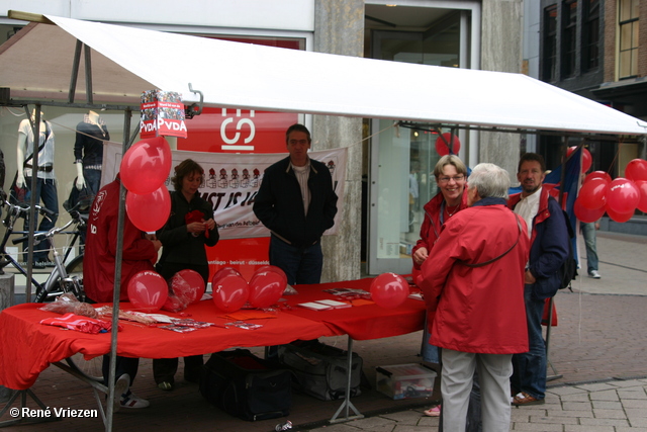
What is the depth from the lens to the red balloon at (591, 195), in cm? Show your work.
Opposite edges: (593, 178), (593, 210)
Actual span across the view ≈ 26.2 cm
Span in pixels = 210 − 178 = 32 px
Focal length ≈ 660 px
Distance = focal length × actual span ÷ span in pixels = 660 × 26.2 ÷ 32 = 540.4 cm
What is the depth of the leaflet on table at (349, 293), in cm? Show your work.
Opposite edges: (324, 291), (369, 292)
Actual span across the view ≈ 36.0 cm
Span in pixels = √((369 − 324)² + (292 − 291)²) = 45 px
Distance = focal length × actual span ÷ span in pixels = 660 × 36.0 ÷ 45 = 528.0 cm
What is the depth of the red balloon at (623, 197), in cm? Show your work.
Opposite edges: (623, 177), (623, 213)
Actual span across the view ≈ 28.7 cm
Span in pixels = 213 − 177 = 36 px
Distance = focal length × actual span ÷ span in pixels = 660 × 28.7 ÷ 36 = 526.2 cm
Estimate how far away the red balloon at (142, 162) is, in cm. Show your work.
Opposite edges: (145, 138), (145, 194)
Actual span across the view ≈ 27.5 cm
Span in pixels = 194 − 138 = 56 px
Distance = focal length × actual span ÷ span in pixels = 660 × 27.5 ÷ 56 = 324.1 cm
